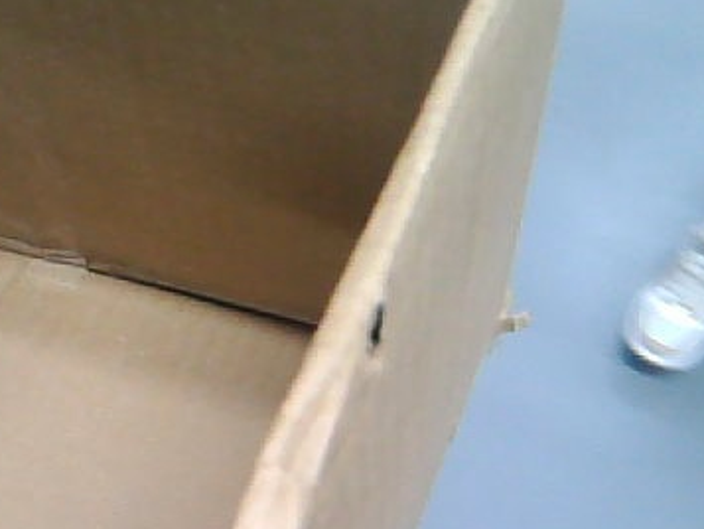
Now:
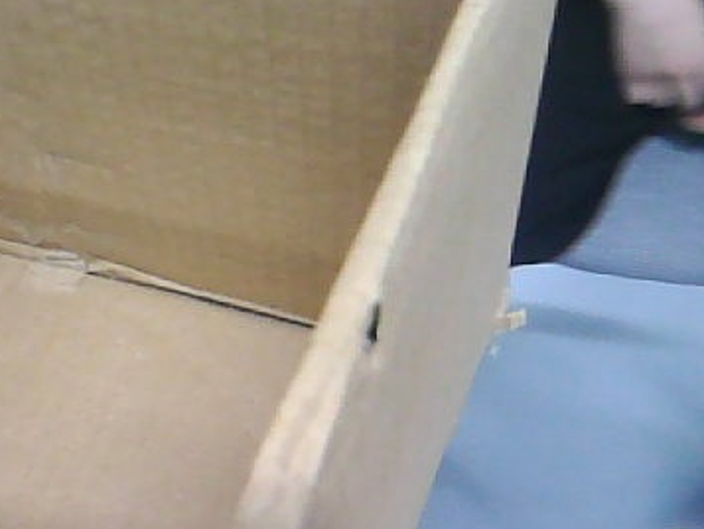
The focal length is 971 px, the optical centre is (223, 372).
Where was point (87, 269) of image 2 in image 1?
[88, 266]
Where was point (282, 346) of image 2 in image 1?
[288, 349]
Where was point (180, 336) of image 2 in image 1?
[185, 339]
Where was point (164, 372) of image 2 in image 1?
[169, 375]
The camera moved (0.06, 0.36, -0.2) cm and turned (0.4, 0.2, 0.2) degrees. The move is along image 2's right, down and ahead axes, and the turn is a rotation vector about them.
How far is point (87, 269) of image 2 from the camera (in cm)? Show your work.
In image 1: (88, 266)
Lens distortion: small
With the camera's turn undone = (88, 266) rotated by (-0.4, -0.2, -0.2) degrees = (84, 273)
Disparity in y = 273 - 269 = 4 px, too small to triangulate
Depth by eye ≈ 34.8 cm
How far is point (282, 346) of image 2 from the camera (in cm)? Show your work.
In image 1: (288, 349)
Lens distortion: small
With the camera's turn undone = (288, 349) rotated by (-0.4, -0.2, -0.2) degrees = (285, 356)
Disparity in y = 356 - 346 = 10 px
Pixels from centre = 356 - 372 = -16 px
Depth = (focal length · move down - pixels from centre · move ahead) / disparity = (971 · 0.36 - (-16) · (-0.2)) / 10 = (349.56 - 3.2) / 10 = 346.36 / 10 = 34.6 cm
